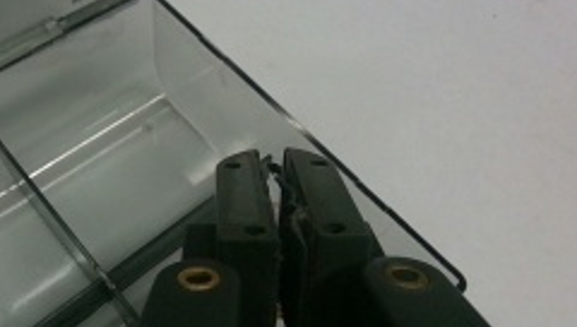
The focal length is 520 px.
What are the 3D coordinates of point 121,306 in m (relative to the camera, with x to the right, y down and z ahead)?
(-0.047, 0.040, 0.141)

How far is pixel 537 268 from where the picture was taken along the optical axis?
0.19m

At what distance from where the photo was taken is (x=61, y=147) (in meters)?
0.17

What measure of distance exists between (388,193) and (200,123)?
71 millimetres

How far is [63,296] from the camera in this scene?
148mm

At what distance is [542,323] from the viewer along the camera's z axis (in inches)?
6.96

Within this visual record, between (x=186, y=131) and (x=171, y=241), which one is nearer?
(x=171, y=241)

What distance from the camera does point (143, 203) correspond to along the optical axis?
0.17 m

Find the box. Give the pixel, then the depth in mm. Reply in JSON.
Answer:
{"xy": [10, 215], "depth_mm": 159}

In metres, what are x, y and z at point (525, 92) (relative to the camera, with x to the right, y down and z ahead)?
(0.096, -0.029, 0.229)

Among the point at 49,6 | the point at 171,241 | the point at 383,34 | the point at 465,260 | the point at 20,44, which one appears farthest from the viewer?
the point at 383,34

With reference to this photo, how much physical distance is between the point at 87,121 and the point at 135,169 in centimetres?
2.7

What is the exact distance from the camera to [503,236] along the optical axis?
0.625 feet

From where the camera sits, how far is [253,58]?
212 millimetres

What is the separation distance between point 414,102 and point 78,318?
0.486ft

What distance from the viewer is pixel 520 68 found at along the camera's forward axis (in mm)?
236

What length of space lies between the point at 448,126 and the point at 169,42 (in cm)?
11.2

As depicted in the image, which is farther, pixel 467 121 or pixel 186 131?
pixel 467 121
